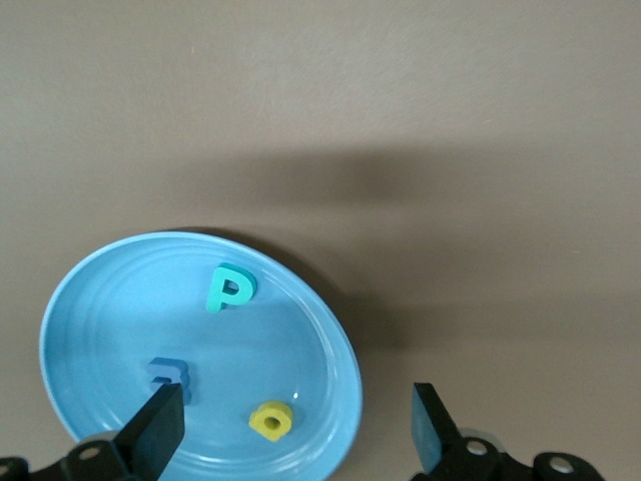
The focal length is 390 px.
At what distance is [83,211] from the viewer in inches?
9.10

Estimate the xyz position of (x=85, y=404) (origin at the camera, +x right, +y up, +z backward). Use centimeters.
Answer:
(-15.7, -10.5, -25.3)

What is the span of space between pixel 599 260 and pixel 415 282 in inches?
3.94

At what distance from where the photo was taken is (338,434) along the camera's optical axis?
0.789 feet

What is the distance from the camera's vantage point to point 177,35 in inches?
7.75

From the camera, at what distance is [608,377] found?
0.756 ft

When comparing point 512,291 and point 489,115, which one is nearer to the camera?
point 489,115

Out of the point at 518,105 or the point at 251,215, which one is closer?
the point at 518,105

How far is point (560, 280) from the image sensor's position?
0.709ft

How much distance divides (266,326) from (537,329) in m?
0.160

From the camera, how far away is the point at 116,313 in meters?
0.242

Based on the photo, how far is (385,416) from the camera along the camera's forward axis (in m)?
0.254

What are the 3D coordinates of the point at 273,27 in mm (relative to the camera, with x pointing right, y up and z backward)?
(-25, 108, -192)

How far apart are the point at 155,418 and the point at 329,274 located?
0.413 feet

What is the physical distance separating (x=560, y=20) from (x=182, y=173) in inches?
8.05

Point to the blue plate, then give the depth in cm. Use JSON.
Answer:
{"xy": [111, 291], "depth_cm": 23.4}

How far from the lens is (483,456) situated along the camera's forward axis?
0.328ft
